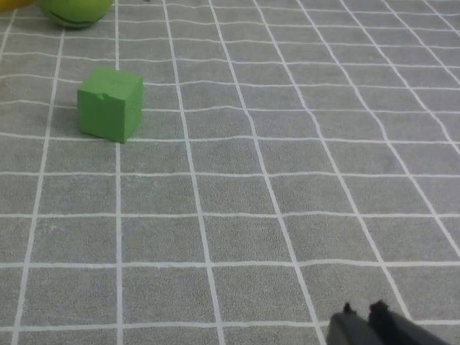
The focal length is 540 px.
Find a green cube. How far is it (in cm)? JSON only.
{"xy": [110, 92], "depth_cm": 34.9}
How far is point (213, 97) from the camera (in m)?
0.418
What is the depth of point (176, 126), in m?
0.385
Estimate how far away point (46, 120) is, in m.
0.381
